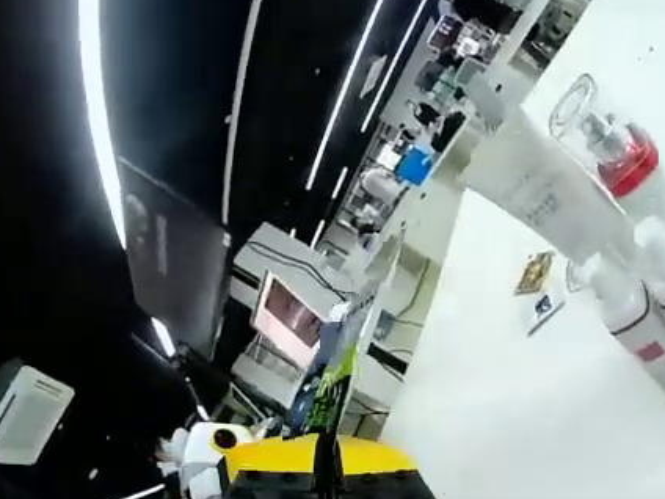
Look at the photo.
estimated depth of the long white tube at (530, 182): 15.3 cm
estimated depth of the point at (446, 389): 43.6 cm
estimated depth of the small gold-topped box at (535, 272): 37.9 cm
estimated depth of the point at (141, 152): 232.4 cm
estimated depth of the white card at (546, 311): 31.2 cm
estimated depth of the point at (563, 328): 26.7 cm
the point at (352, 485) depth estimate: 7.0 cm
